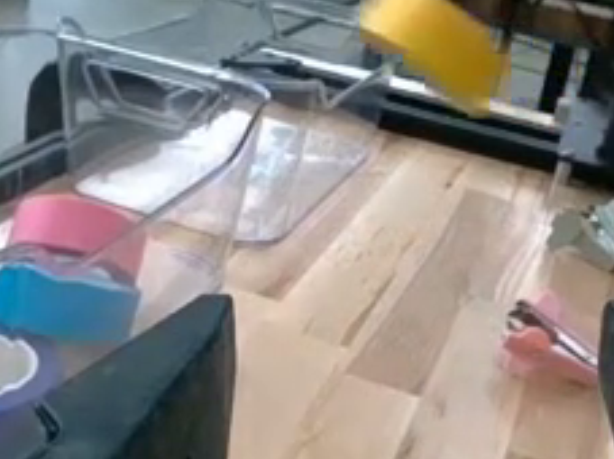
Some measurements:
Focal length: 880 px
The depth at point <482, 282> is 54 centimeters.
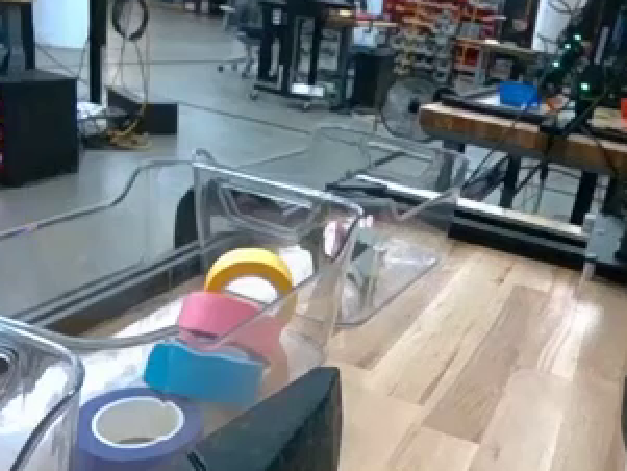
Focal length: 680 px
The depth at point <269, 130> is 488 centimeters.
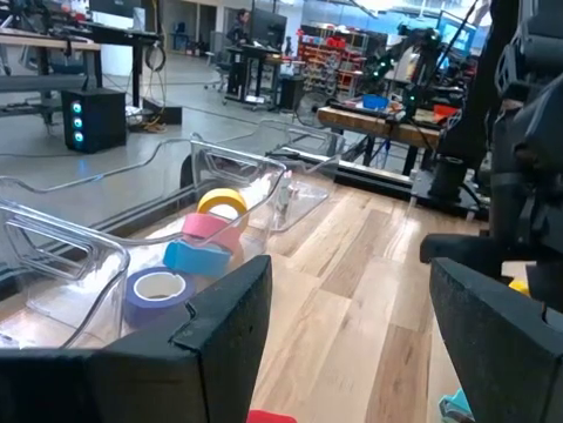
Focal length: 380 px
The depth at point <351, 32> is 413 centimeters.
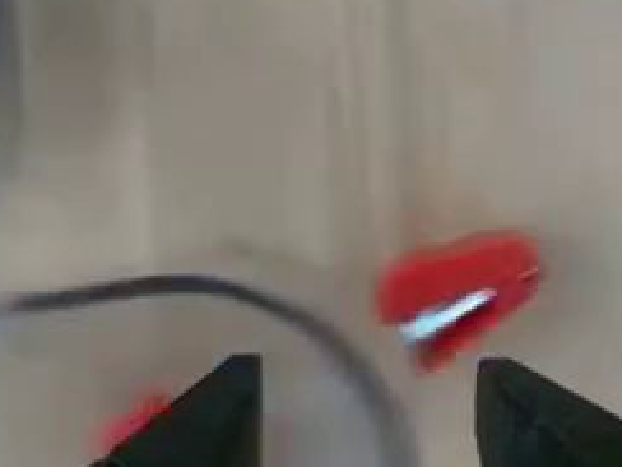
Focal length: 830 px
The depth at point <80, 11> is 21 centimeters.
